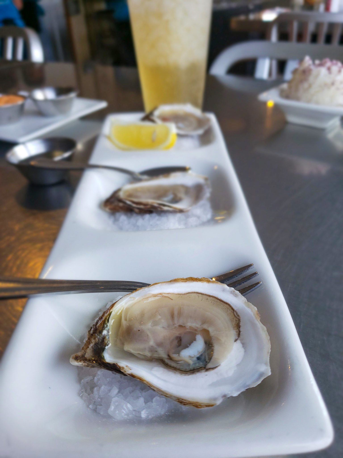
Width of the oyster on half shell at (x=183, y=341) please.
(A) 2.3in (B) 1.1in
A
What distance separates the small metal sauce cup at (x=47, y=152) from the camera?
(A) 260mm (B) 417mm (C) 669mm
B
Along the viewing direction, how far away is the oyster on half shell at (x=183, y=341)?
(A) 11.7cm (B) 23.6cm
B
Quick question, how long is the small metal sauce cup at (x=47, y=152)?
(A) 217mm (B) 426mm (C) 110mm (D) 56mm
D
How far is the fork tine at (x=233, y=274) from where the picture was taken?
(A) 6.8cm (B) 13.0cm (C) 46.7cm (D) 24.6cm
D
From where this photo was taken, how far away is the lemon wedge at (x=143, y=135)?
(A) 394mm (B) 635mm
A
